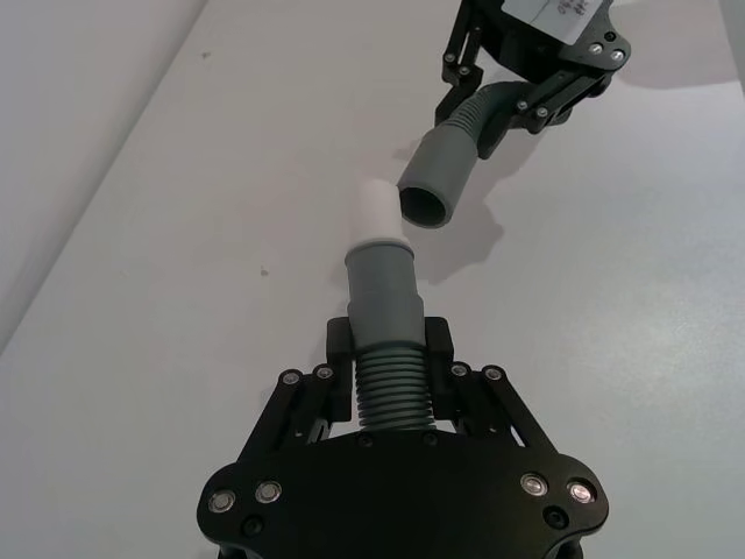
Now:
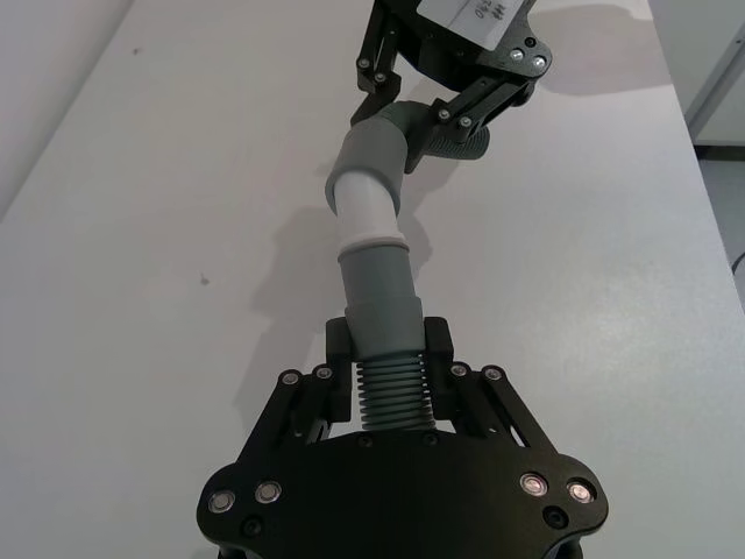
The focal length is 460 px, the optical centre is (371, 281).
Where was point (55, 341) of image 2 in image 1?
[133, 321]
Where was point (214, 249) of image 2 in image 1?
[274, 242]
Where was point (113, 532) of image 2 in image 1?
[181, 493]
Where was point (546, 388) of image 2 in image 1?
[590, 390]
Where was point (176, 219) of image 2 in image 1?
[240, 213]
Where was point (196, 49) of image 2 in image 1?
[261, 51]
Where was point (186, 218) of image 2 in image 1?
[249, 212]
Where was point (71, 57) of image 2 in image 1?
[150, 61]
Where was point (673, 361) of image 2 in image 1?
[726, 371]
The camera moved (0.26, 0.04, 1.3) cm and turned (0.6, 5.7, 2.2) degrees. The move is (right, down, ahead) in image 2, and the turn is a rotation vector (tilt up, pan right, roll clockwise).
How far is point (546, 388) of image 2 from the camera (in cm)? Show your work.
Same point in image 1: (590, 390)
Lens distortion: small
Without the rotation = (590, 390) rotated by (-0.6, -5.7, -2.2) degrees = (541, 383)
Shift in x = 541 - 546 = -5 px, too small to triangulate
Depth by eye ~ 24.7 cm
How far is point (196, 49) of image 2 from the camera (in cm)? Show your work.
Same point in image 1: (261, 51)
Lens distortion: small
Without the rotation = (261, 51) rotated by (-0.6, -5.7, -2.2) degrees = (203, 55)
Shift in x = 203 - 196 = 7 px, too small to triangulate
Depth by eye ~ 40.1 cm
